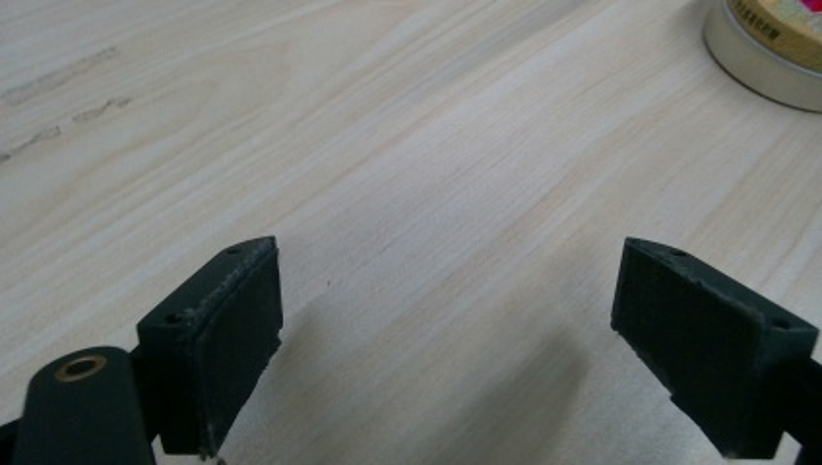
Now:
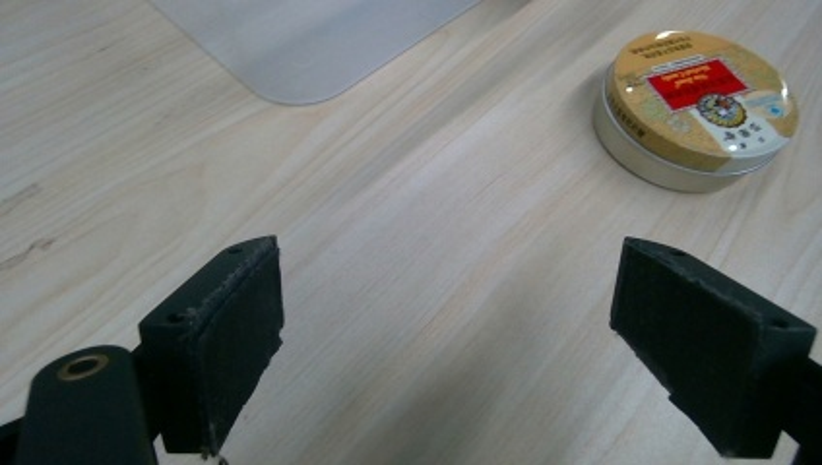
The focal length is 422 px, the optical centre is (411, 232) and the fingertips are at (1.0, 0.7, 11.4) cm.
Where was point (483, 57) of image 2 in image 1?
out of view
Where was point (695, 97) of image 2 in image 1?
out of view
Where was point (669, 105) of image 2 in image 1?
[808, 7]
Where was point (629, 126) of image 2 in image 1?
[758, 29]
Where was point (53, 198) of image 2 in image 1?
[131, 62]
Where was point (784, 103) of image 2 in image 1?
out of view
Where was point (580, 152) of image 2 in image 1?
[691, 64]
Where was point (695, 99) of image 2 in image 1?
out of view
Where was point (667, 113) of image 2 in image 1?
[805, 14]
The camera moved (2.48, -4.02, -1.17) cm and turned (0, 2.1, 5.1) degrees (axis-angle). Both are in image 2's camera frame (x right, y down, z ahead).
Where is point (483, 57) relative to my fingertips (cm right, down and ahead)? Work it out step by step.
Same point in image 1: out of view, so can't triangulate
Depth ≈ 20.3 cm
Right of the camera = (x − centre x) × depth ÷ focal length = (483 − 411) × 20.3 ÷ 422 = 3.5 cm
Down from the camera = (y − centre y) × depth ÷ focal length = (57 − 232) × 20.3 ÷ 422 = -8.4 cm
From the fingertips = (right, down, depth) − fingertips = (3.5, -8.4, 20.3) − (1.0, 0.7, 11.4) = (2.5, -9.1, 8.9) cm
Between the fingers? no
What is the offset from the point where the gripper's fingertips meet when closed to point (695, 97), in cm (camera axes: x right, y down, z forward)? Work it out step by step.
Same point in image 1: out of view, so can't triangulate
Depth ≈ 16.2 cm
Right of the camera = (x − centre x) × depth ÷ focal length = (695 − 411) × 16.2 ÷ 422 = 10.9 cm
Down from the camera = (y − centre y) × depth ÷ focal length = (97 − 232) × 16.2 ÷ 422 = -5.2 cm
From the fingertips = (right, down, depth) − fingertips = (10.9, -5.2, 16.2) − (1.0, 0.7, 11.4) = (9.9, -5.9, 4.8) cm
Between the fingers? no
